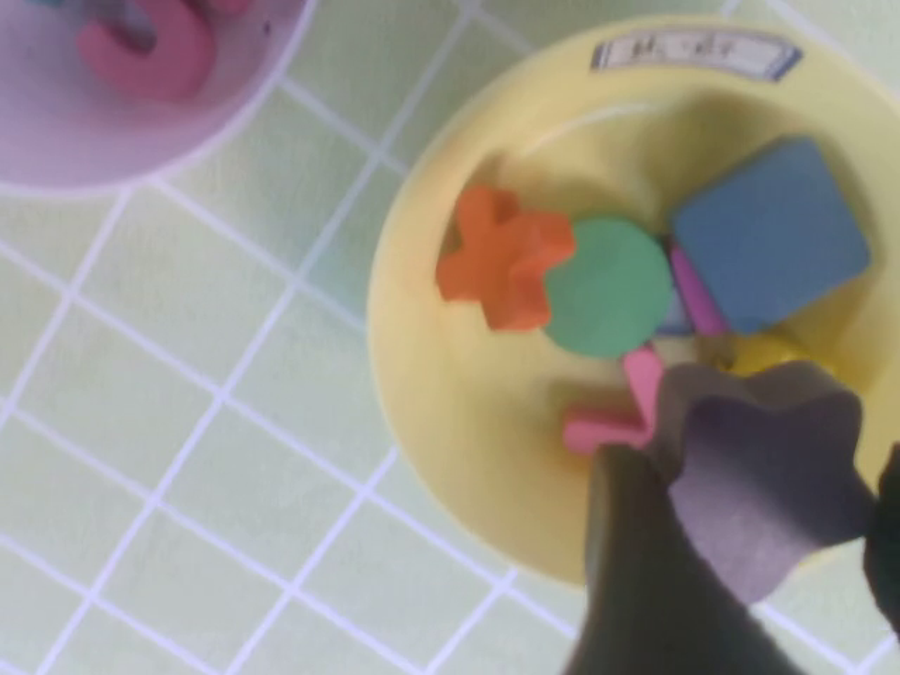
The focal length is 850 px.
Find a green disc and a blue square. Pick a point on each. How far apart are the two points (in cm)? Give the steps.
Green disc: at (609, 284), depth ≈ 21.0 cm
Blue square: at (769, 235), depth ≈ 19.3 cm
Gap in the image plane ≈ 3.4 cm
Depth gap = 21.0 − 19.3 = 1.7 cm
Distance = √(gap in the image plane² + depth gap²) = √(3.4² + 1.7²) = 3.8 cm
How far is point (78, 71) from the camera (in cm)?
21.9
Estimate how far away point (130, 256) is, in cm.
23.8
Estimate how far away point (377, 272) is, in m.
0.181
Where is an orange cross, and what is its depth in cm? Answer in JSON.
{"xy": [501, 260], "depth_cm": 20.4}
